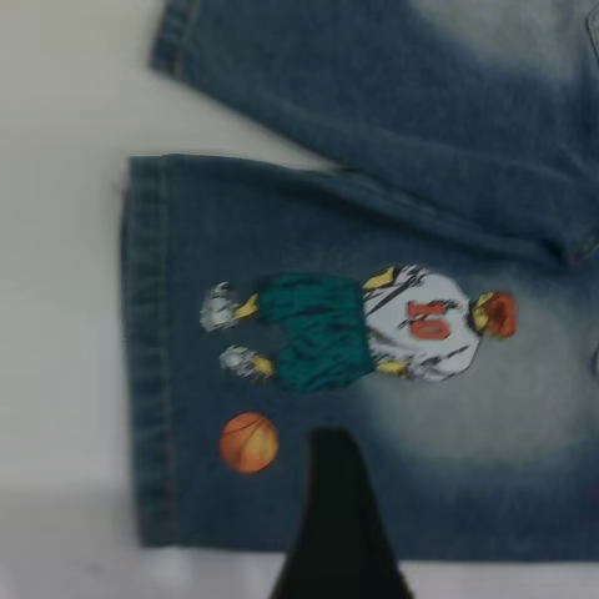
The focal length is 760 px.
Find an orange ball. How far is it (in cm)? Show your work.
Location: (247, 443)
Opposite edges: (248, 413), (248, 473)
Size in the image = 473 - 413 = 60 px
True size ~ 2.8 cm
Depth = focal length * true size / size in the image = 760 * 2.8 / 60 = 35.5 cm
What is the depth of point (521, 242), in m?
0.42
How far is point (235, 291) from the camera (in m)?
0.39
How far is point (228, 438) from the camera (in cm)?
36.2
